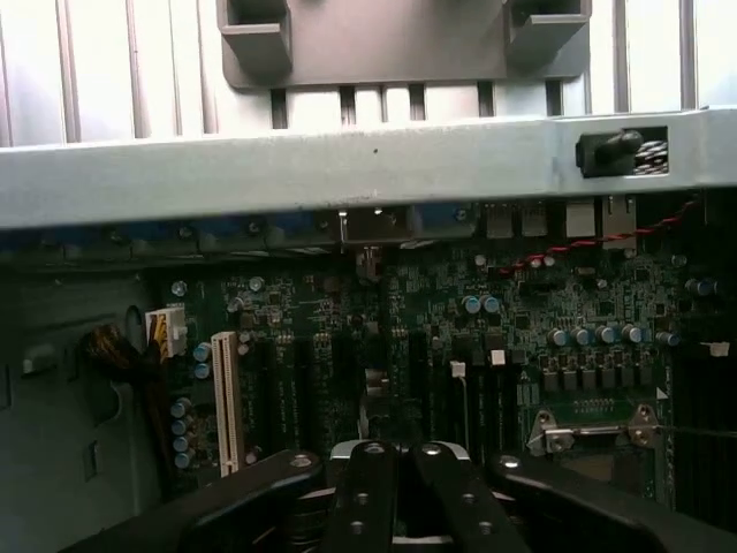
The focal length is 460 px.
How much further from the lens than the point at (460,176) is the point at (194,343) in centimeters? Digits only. 15.0
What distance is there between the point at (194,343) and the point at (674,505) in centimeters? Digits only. 27.9
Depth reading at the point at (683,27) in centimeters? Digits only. 26.0
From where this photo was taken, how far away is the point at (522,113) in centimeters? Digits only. 26.0
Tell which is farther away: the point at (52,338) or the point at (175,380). point at (175,380)
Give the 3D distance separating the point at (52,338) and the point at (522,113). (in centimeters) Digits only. 25.6
